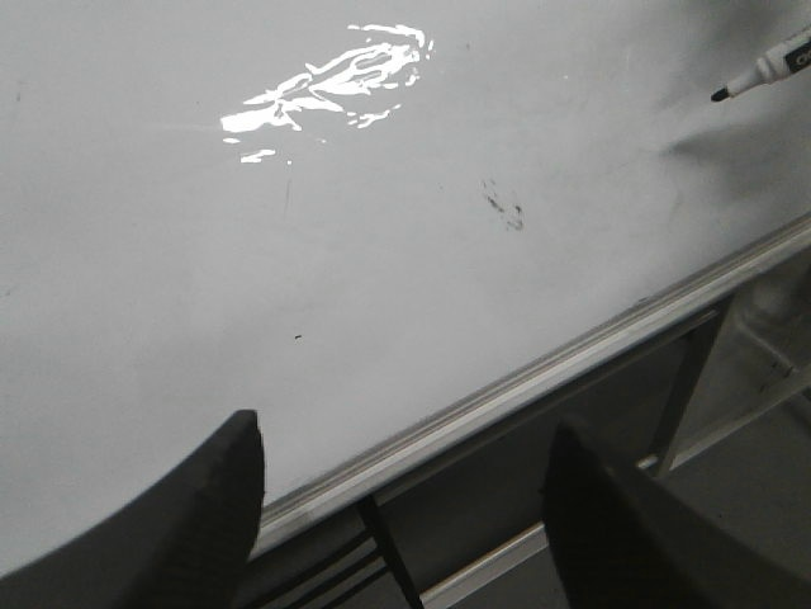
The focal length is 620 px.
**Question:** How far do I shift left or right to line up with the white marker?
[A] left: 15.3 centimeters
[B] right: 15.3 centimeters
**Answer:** B

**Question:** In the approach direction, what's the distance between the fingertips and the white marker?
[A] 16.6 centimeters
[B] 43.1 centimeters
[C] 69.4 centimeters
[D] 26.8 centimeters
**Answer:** A

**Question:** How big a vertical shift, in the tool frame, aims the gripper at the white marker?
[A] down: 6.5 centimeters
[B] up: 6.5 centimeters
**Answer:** B

